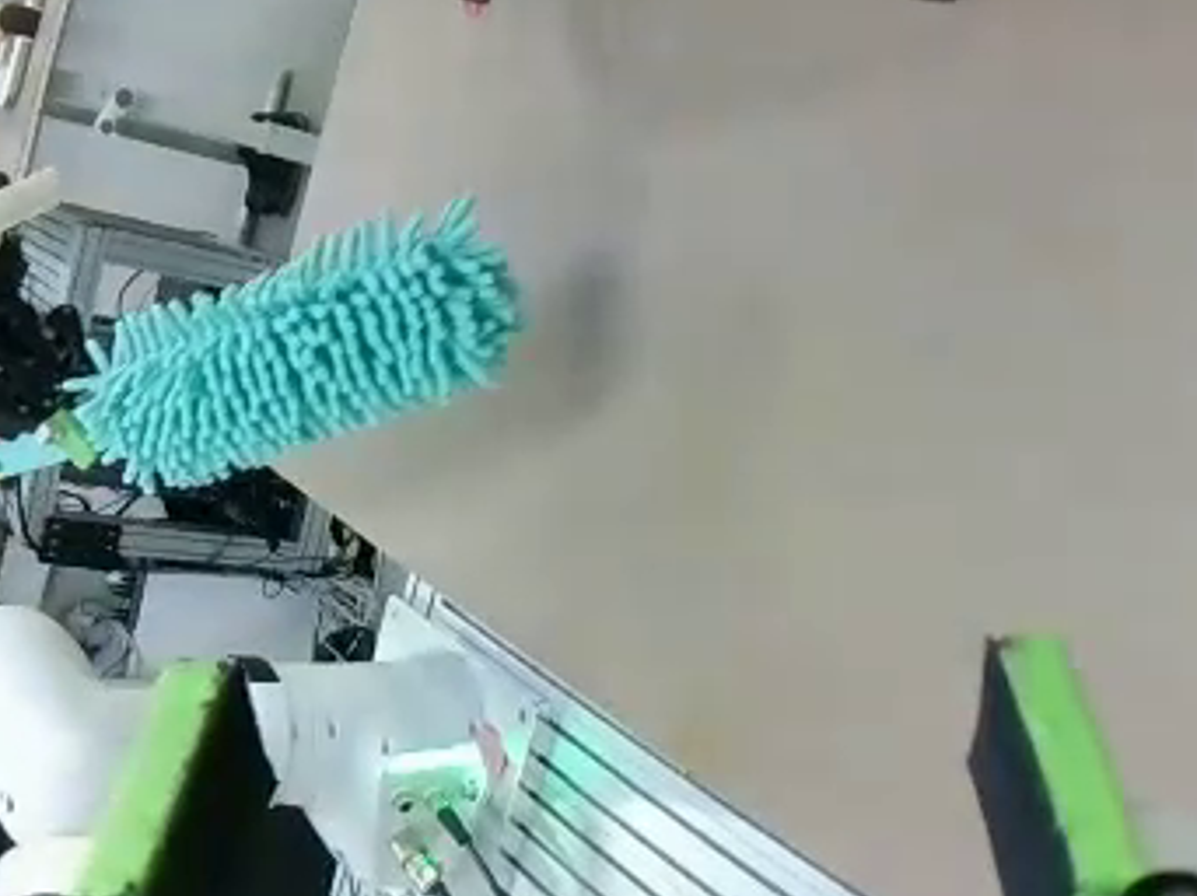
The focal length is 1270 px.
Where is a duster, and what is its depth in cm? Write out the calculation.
Location: (299, 348)
Edge pixels: (220, 291), (278, 456)
Size in pixels = sqrt((278 - 220)^2 + (456 - 291)^2) = 175 px
Physical size: about 10.0 cm
Distance = focal length * physical size / size in pixels = 1270 * 10.0 / 175 = 72.6 cm
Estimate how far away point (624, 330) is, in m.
0.702
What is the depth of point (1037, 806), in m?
0.109
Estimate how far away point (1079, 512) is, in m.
0.465
